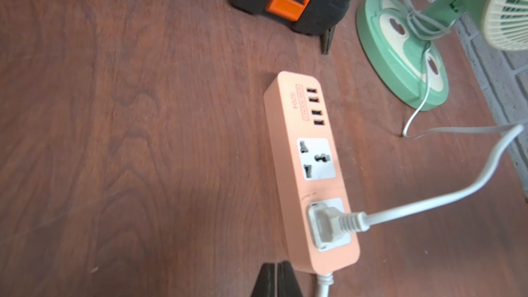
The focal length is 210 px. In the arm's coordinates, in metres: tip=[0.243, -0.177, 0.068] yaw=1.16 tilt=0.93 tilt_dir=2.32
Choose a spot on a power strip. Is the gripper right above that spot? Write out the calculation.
Power strip: pixel (310, 181)
Spot straight below the gripper: (237, 252)
Gap right in the picture: about 0.046 m
Gap up in the picture: about 0.047 m
Picture right, in the arm's axes = (cos(yaw), sin(yaw)) = (cos(1.16), sin(1.16)) = (0.399, 0.917)
Picture up, in the arm's axes = (-sin(yaw), cos(yaw)) = (-0.917, 0.399)
Move = gap right * picture right + gap up * picture up = 0.046 * (0.399, 0.917) + 0.047 * (-0.917, 0.399) = (-0.025, 0.061) m
Target = tip + move = (0.243, -0.177) + (-0.025, 0.061) = (0.218, -0.116) m
Distance to move = sqrt((-0.025)^2 + 0.061^2) = 0.066 m
Lined up (within 0.02 m)? 0.066 >= 0.02, so no
